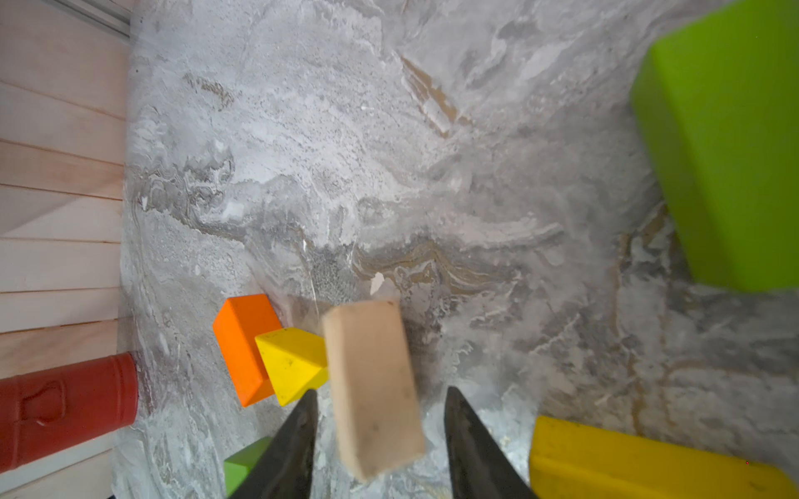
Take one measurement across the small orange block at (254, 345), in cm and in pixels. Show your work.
Actual size ≈ 6.2 cm
Edges: (236, 297), (272, 394)
Size in pixels = √((272 - 236)² + (394 - 297)²) = 103 px
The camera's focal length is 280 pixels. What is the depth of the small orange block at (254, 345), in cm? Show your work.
Depth = focal length × actual size / size in pixels = 280 × 6.2 / 103 = 16.9 cm
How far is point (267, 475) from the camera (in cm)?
6.1
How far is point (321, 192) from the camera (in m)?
0.180
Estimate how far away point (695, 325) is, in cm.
8.5
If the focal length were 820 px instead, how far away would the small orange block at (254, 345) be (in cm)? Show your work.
Depth = focal length × actual size / size in pixels = 820 × 6.2 / 103 = 49.4 cm
